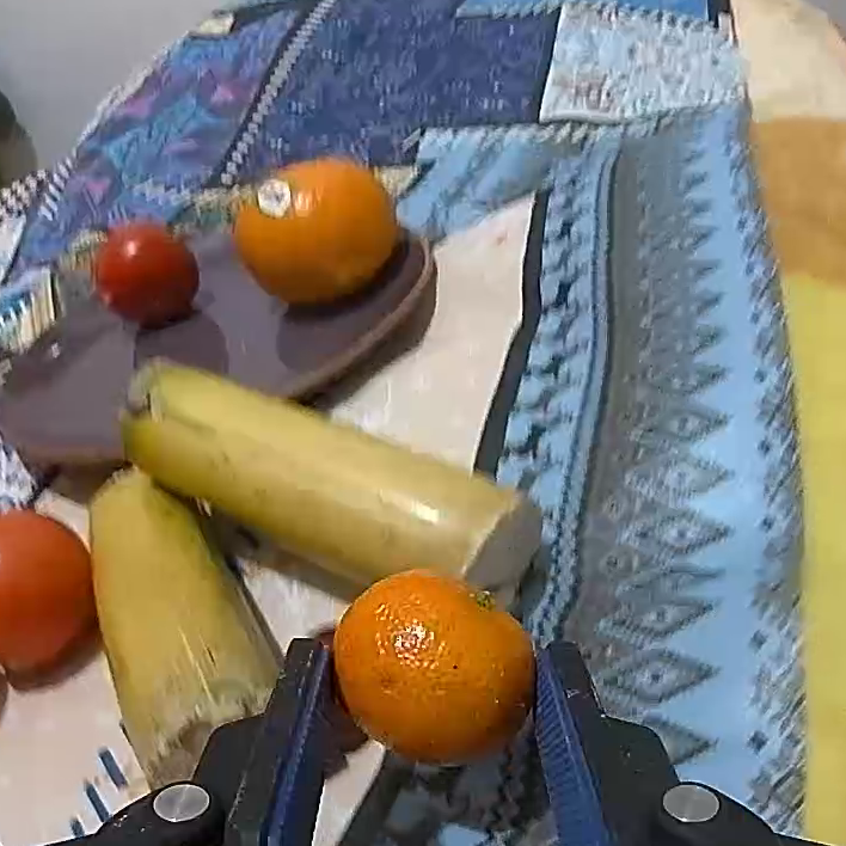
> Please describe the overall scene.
A gripper with dark jaws holds a small orange citrus fruit above a patterned cloth in blue, white and other colours. Nearby lie two thick, yellowish cut pieces of plant stalk and a round red item. Behind them, a dark plate carries a larger orange fruit and a smaller red one.
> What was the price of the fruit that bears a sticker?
The photo does not show what the fruit cost, so its price cannot be determined.
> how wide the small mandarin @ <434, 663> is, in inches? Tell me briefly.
1.3 inches, roughly.
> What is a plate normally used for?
A plate is normally used for holding or serving food.
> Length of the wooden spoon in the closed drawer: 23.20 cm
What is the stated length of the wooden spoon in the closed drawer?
23.20 cm
